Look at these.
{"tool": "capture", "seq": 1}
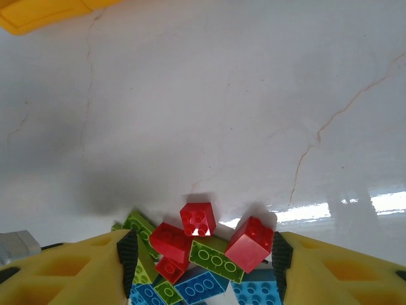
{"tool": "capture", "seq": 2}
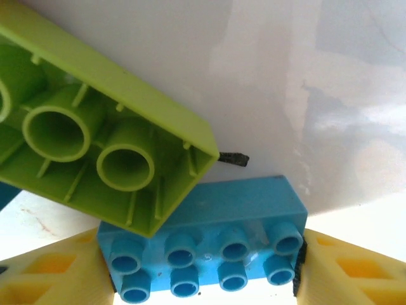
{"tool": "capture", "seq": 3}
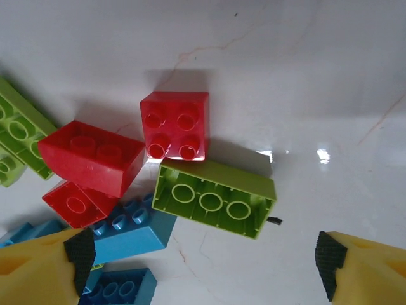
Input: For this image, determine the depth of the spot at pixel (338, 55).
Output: 113 mm
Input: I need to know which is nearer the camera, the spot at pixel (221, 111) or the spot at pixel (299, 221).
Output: the spot at pixel (221, 111)
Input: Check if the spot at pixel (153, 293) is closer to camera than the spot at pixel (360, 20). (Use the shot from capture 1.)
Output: no
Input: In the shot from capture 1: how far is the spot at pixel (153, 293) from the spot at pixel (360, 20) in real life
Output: 377 mm
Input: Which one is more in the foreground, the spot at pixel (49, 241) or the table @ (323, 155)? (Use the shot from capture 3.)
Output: the spot at pixel (49, 241)
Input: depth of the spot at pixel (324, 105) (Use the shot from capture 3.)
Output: 125 mm
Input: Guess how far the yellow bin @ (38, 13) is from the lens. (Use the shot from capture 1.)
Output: 248 mm
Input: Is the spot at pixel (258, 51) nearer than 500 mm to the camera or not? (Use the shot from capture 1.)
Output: yes
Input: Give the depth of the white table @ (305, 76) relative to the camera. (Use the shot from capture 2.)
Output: 72 mm
